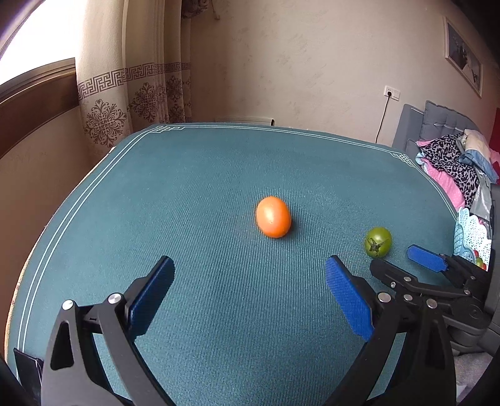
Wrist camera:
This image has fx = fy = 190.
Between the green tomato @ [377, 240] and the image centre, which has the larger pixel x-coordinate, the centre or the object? The object.
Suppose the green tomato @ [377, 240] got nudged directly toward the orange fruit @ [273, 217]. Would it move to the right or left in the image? Left.
